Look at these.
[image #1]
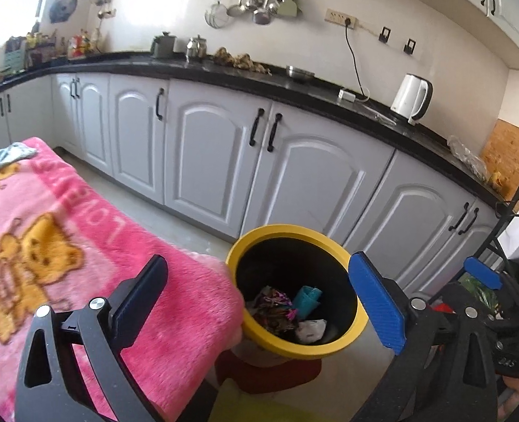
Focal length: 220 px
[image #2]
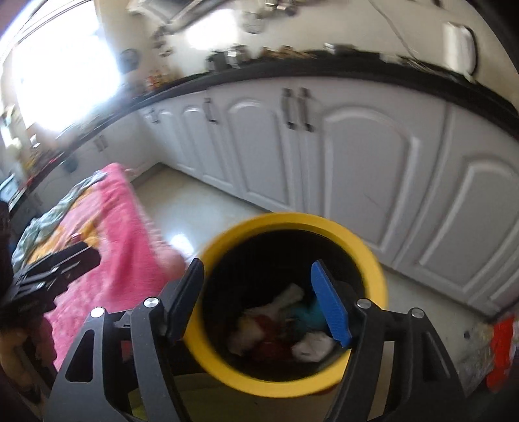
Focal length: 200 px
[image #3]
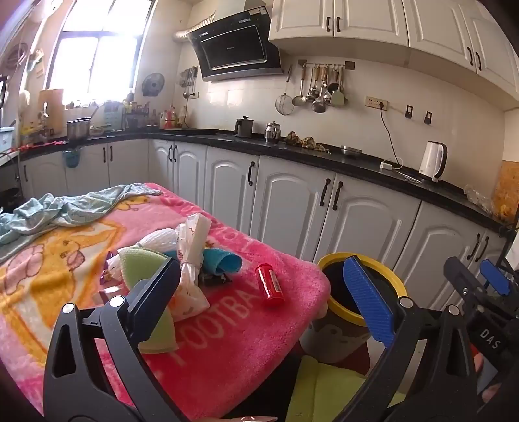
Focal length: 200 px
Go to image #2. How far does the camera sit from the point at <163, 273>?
0.228 metres
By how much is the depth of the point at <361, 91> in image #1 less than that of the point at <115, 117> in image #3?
0.659 metres
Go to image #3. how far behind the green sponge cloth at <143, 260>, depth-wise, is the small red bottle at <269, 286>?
0.110 metres
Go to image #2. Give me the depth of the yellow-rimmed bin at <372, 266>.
0.232 metres
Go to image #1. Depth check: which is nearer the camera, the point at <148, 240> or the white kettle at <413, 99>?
the point at <148, 240>
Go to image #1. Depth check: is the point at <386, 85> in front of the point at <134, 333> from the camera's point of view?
no
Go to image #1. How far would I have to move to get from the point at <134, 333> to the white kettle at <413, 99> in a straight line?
1.094 metres
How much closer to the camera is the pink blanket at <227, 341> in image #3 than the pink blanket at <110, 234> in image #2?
0.092 metres
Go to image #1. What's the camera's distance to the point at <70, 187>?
0.306 metres
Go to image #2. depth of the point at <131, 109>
1.350 metres
